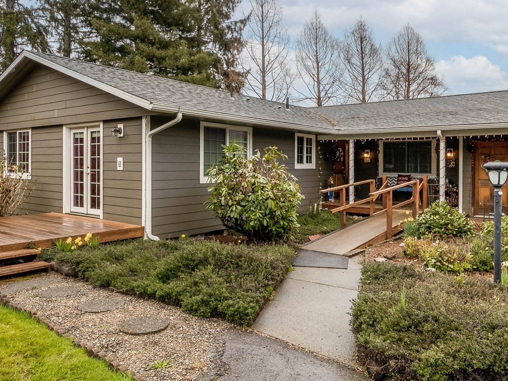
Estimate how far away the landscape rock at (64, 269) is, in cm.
516.8
